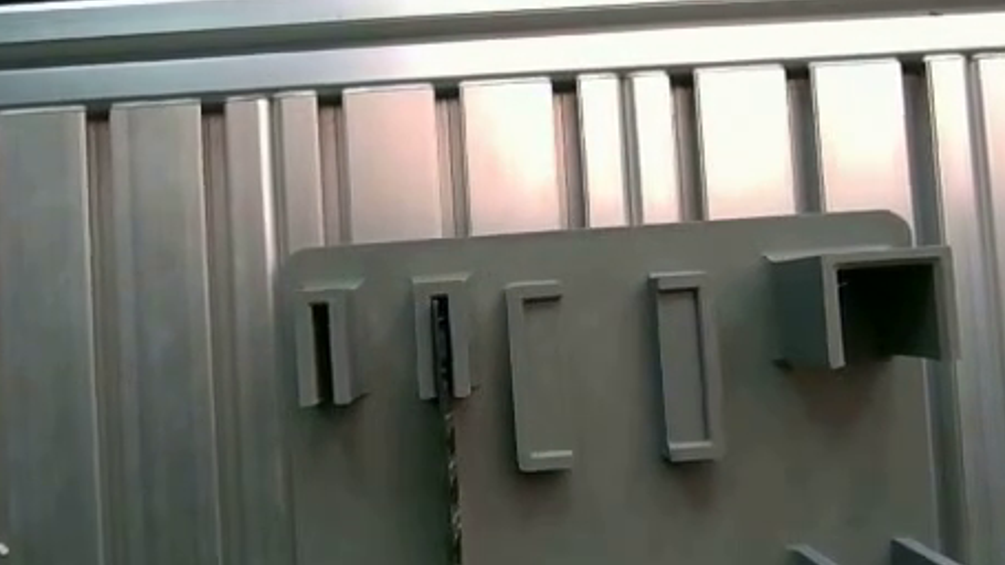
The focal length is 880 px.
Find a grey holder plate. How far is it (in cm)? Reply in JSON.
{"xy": [654, 444], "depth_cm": 28.5}
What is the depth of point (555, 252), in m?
0.286
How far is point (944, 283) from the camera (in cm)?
25.0
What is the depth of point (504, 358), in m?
0.284
